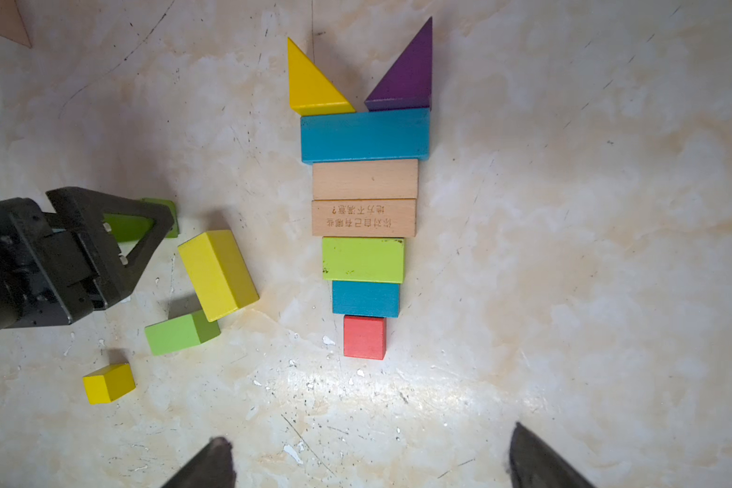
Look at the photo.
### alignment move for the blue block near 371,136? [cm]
left 0.2; up 6.9

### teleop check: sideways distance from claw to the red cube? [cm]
left 0.7

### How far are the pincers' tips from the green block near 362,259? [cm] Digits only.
14.5

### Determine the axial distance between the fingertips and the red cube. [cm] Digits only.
12.8

